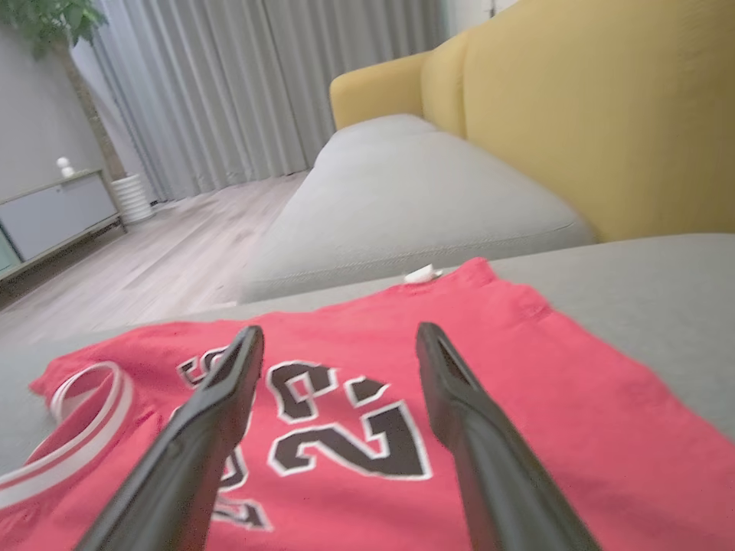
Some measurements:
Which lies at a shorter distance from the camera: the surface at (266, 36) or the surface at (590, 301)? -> the surface at (590, 301)
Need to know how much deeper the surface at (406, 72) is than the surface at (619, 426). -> 2.27 m
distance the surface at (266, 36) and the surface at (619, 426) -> 3.73 m
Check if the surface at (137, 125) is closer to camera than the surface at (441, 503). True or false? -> false
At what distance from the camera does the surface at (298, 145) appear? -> 3.50 m
